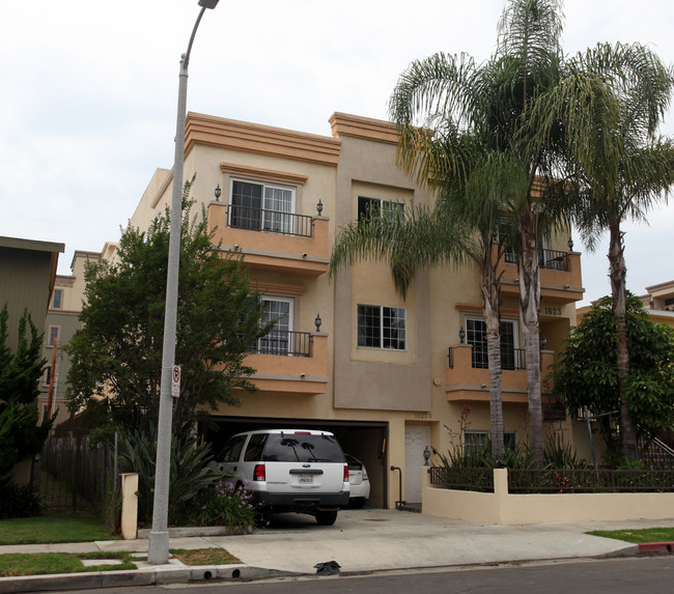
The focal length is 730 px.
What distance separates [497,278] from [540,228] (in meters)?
1.78

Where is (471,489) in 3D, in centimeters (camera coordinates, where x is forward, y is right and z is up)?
(1620, 300, -430)

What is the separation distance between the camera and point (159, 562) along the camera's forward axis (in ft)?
32.0

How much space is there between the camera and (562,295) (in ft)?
71.6

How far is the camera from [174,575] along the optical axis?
9.31 m

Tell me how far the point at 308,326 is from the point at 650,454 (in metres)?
10.6

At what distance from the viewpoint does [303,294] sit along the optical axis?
765 inches

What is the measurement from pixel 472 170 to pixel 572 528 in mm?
7996

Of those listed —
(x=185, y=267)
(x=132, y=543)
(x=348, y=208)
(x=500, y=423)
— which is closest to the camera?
(x=132, y=543)

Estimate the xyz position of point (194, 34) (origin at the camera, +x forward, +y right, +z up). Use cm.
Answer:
(1078, -212, 389)

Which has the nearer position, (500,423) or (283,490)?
(283,490)

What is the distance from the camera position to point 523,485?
15.4m

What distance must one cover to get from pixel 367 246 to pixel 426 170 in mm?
2413

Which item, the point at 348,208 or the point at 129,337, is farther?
the point at 348,208

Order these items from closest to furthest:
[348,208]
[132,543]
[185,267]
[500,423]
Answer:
[132,543]
[185,267]
[500,423]
[348,208]

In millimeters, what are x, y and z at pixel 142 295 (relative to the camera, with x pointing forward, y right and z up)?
(14414, -3859, 21)

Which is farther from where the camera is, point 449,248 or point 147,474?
point 449,248

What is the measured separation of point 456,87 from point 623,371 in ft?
27.4

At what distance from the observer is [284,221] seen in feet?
64.6

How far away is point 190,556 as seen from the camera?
10383mm

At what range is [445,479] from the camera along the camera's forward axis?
17125mm

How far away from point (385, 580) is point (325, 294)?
1086cm

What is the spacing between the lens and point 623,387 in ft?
60.7
